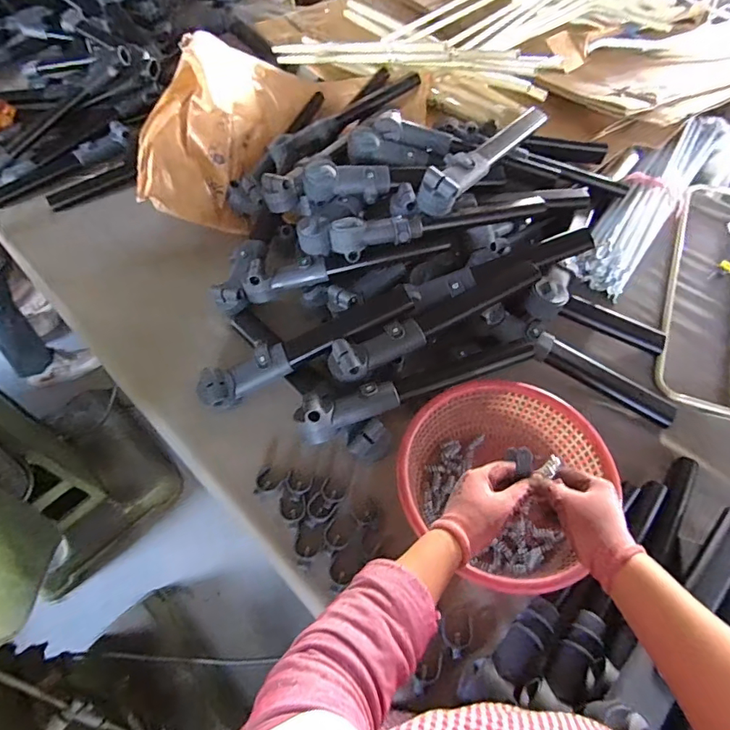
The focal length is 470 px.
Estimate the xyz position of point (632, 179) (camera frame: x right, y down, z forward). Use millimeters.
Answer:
(599, -415, 1046)

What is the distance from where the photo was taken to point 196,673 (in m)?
1.171

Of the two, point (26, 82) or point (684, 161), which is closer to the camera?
point (684, 161)

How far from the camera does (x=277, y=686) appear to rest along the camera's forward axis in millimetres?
346

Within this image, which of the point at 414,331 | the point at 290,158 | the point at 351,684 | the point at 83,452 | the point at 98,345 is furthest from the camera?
the point at 83,452

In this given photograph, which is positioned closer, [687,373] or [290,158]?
[687,373]

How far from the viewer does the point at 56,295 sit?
39.78 inches

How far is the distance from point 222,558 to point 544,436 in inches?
44.29

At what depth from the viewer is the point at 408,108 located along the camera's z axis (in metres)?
1.131

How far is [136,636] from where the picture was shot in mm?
1187

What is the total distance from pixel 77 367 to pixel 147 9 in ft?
4.117

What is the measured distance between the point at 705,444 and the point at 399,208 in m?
0.666

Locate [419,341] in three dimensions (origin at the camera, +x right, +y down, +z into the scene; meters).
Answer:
(0.091, -0.038, 0.775)

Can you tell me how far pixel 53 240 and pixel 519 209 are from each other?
3.451ft

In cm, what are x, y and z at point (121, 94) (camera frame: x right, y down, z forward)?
(-63.0, -70.0, 124.0)

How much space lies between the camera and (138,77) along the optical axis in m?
1.250

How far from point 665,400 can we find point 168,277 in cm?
98.5

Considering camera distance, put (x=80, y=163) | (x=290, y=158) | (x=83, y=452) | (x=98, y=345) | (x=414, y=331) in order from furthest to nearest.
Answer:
(x=83, y=452)
(x=80, y=163)
(x=290, y=158)
(x=98, y=345)
(x=414, y=331)

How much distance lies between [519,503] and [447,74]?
1061 mm

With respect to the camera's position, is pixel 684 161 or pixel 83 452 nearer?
pixel 684 161

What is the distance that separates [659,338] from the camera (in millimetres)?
872

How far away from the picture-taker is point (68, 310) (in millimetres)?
996

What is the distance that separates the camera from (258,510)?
72.0cm
